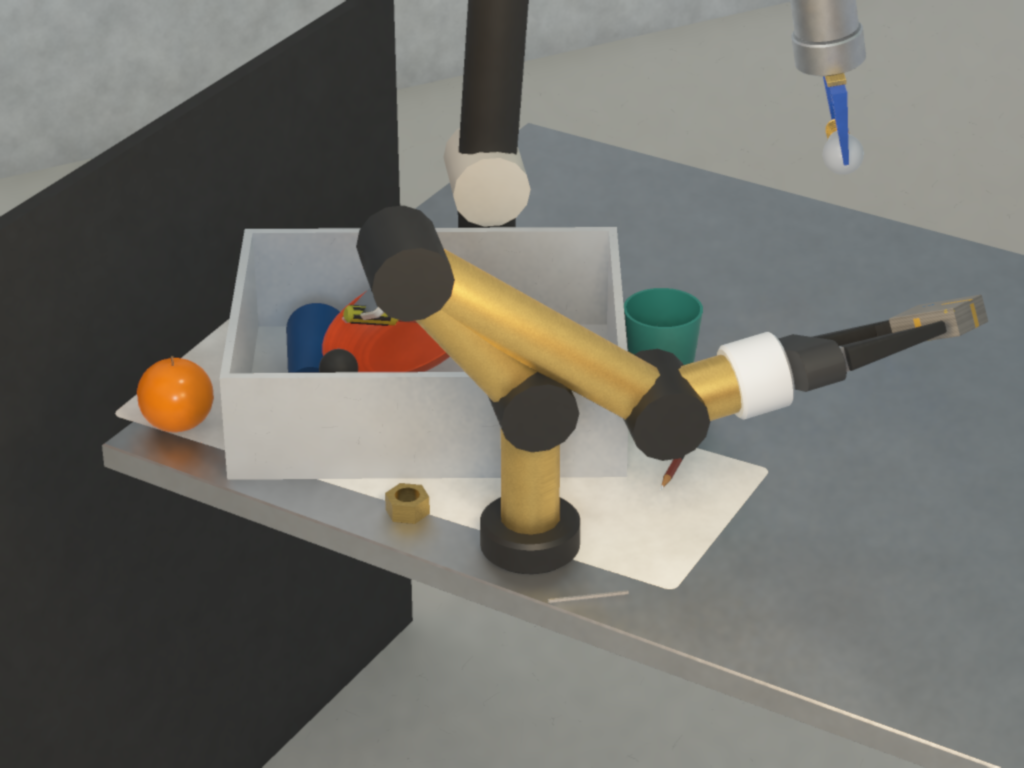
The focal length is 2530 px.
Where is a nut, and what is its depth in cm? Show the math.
Location: (407, 503)
Opposite edges: (385, 503), (429, 503)
Apparent span = 429 - 385 = 44 px
Actual span ≈ 4.3 cm
Depth = focal length × actual span / apparent span = 2530 × 4.3 / 44 = 247.2 cm
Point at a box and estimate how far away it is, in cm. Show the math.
Location: (947, 312)
Opposite edges: (891, 328), (985, 312)
Apparent span = √((985 - 891)² + (328 - 312)²) = 95 px
Actual span ≈ 8.9 cm
Depth = focal length × actual span / apparent span = 2530 × 8.9 / 95 = 237.0 cm
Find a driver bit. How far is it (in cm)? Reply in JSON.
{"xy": [588, 596], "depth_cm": 236.3}
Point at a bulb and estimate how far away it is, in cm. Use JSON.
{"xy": [836, 154], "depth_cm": 280.5}
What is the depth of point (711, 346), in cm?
274.4
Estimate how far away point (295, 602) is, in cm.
345.0
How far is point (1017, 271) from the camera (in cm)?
288.0
